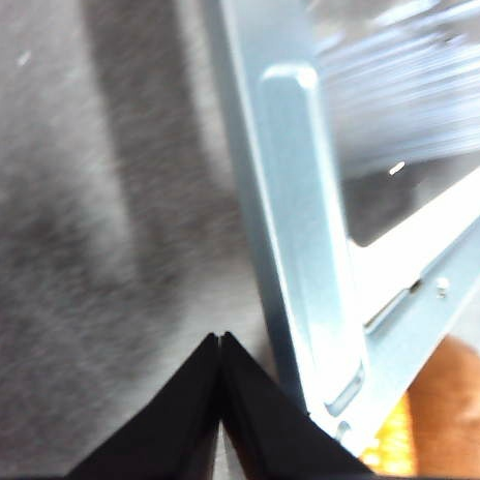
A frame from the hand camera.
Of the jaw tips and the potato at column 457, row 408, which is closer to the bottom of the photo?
The potato at column 457, row 408
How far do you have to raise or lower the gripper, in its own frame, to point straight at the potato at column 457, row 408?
Down: 2.7 inches
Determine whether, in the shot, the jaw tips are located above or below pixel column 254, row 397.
Above
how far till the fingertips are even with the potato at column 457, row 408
2.2 inches
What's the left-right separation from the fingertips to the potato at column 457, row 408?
Right: 3.9 inches
